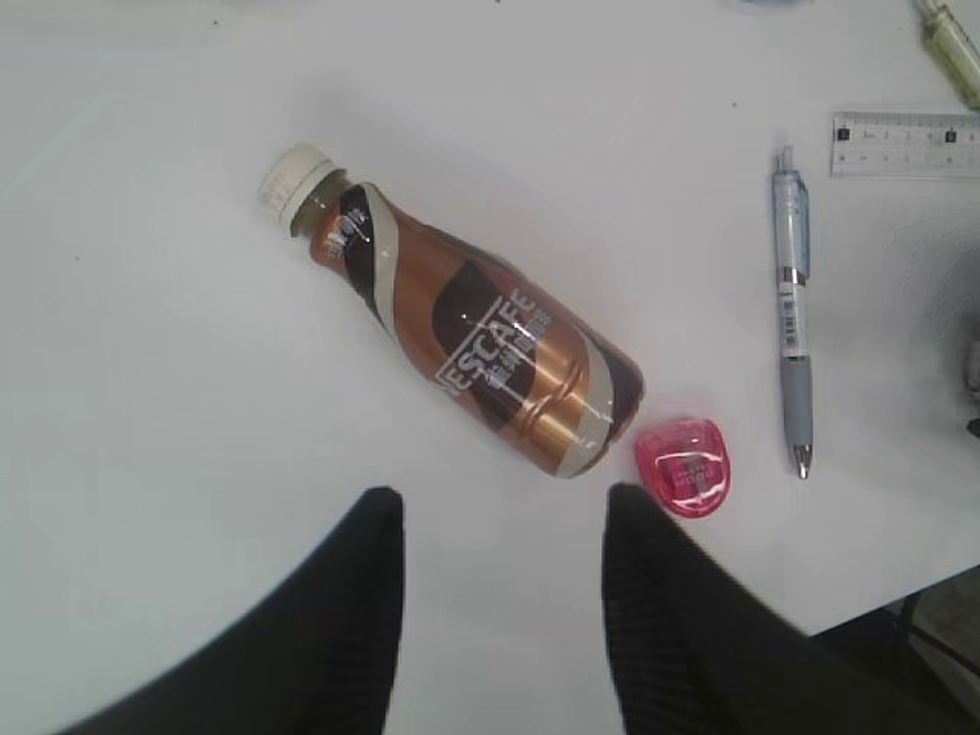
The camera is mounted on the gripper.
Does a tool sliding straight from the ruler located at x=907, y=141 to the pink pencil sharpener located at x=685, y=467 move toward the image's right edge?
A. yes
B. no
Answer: B.
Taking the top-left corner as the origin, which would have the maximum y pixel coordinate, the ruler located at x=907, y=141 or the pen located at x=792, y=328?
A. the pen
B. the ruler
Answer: A.
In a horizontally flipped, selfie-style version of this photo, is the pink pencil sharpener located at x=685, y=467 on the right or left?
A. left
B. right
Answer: A.
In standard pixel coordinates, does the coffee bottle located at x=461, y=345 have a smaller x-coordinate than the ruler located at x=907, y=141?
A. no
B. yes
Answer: B.
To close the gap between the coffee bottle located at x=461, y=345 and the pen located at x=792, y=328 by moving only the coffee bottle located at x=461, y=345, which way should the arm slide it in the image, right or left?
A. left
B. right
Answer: B.
